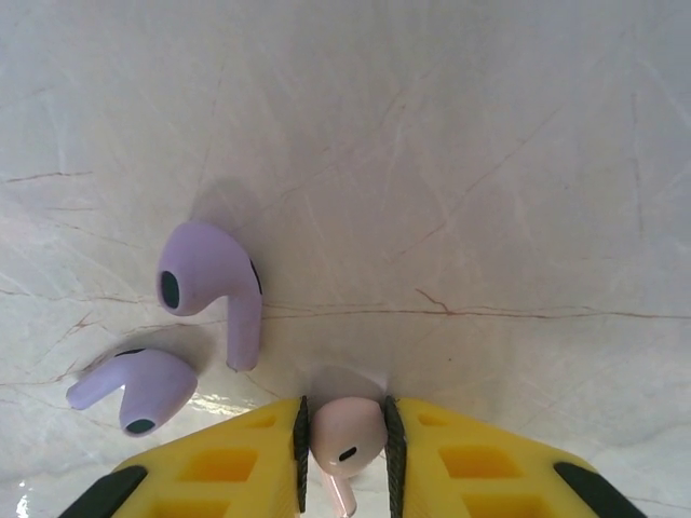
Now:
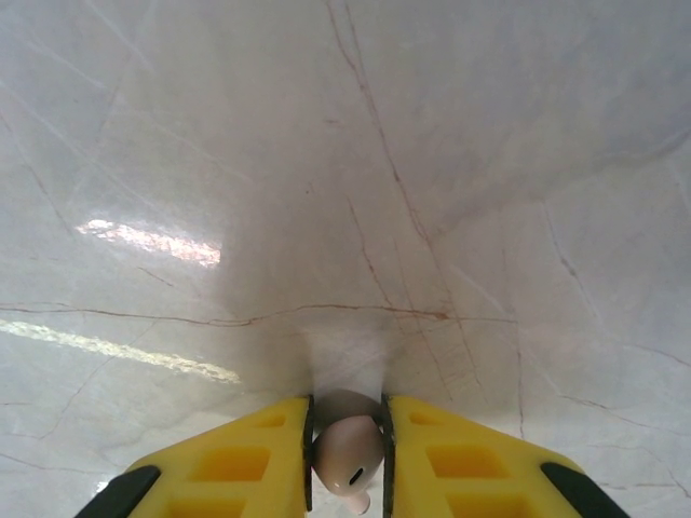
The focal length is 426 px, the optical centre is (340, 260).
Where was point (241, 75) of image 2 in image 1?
out of view
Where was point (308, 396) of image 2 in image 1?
on the gripper
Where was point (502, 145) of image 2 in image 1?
out of view
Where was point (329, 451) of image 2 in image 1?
moved
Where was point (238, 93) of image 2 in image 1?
out of view
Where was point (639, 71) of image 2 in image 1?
out of view
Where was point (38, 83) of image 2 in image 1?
out of view
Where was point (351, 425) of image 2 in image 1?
moved
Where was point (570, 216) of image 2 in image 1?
out of view
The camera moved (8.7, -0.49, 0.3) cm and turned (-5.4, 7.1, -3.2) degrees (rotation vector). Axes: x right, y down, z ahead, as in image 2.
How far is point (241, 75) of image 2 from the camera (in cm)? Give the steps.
Match in image 1: out of view, so can't triangulate
Depth by eye ≈ 5.8 cm
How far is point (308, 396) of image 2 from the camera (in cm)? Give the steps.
Match in image 1: it moves with the camera, so can't triangulate
Depth by eye ≈ 9.0 cm
